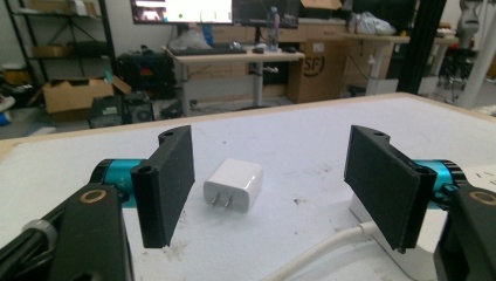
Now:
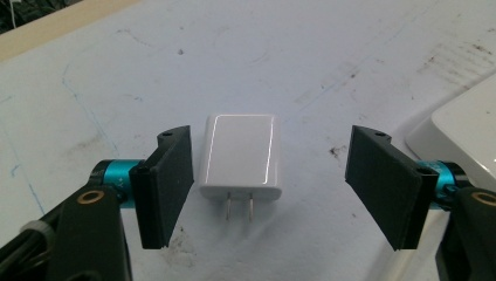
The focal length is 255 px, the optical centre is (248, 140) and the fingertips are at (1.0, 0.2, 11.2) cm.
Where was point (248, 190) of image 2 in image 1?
[231, 191]
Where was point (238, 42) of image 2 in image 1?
[259, 144]
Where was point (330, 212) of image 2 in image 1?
[280, 227]
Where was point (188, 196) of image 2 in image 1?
[190, 195]
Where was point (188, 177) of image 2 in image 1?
[189, 177]
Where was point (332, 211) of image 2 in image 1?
[282, 227]
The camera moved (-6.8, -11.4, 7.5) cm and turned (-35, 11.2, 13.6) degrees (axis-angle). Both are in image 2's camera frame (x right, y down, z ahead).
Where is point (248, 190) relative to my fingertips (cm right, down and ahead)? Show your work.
In image 1: (231, 191)
Lens distortion: small
Without the rotation = (231, 191) rotated by (35, -11.2, -13.6) degrees = (169, 38)
Shift in y = 38 − 190 = -152 px
Pixels from centre = 38 − 140 = -102 px
Depth = (focal length × move down − pixels from centre × move ahead) / shift = (255 × (-11.4) − (-102) × 7.5) / (-152) = (-2907 − (-765)) / (-152) = -2142 / (-152) = 14.1 cm
Right of the camera = (x − centre x) × depth / focal length = (248 − 248) × 14.1 / 255 = 0.0 cm
Down from the camera = (y − centre y) × depth / focal length = (190 − 140) × 14.1 / 255 = 2.8 cm
From the fingertips = (right, down, depth) − fingertips = (0.0, 2.8, 14.1) − (1.0, 0.2, 11.2) = (-1.0, 2.6, 2.9) cm
Between the fingers? no
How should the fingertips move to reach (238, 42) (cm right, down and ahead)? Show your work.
In image 1: (259, 144)
Lens distortion: small
Without the rotation = (259, 144) rotated by (35, -11.2, -13.6) degrees = (183, -29)
Shift in y = -29 − 42 = -71 px
Pixels from centre = -29 − 140 = -169 px
Depth = (focal length × move down − pixels from centre × move ahead) / shift = (255 × (-11.4) − (-169) × 7.5) / (-71) = (-2907 − (-1267.5)) / (-71) = -1639.5 / (-71) = 23.1 cm
Right of the camera = (x − centre x) × depth / focal length = (238 − 248) × 23.1 / 255 = -0.9 cm
Down from the camera = (y − centre y) × depth / focal length = (42 − 140) × 23.1 / 255 = -8.9 cm
From the fingertips = (right, down, depth) − fingertips = (-0.9, -8.9, 23.1) − (1.0, 0.2, 11.2) = (-1.9, -9.1, 11.9) cm
Between the fingers? no
